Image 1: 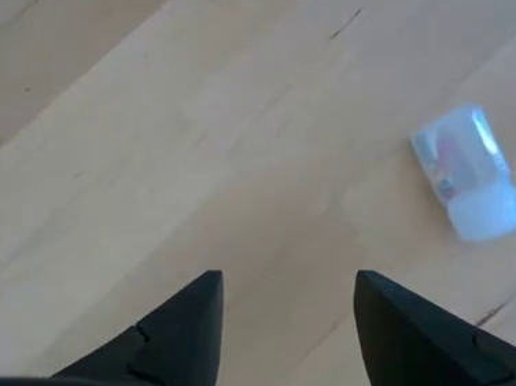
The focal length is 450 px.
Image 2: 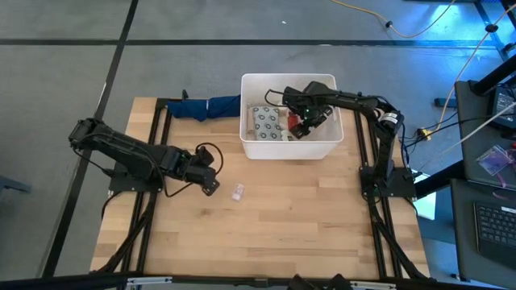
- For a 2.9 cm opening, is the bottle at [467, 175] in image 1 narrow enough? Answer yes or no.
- No
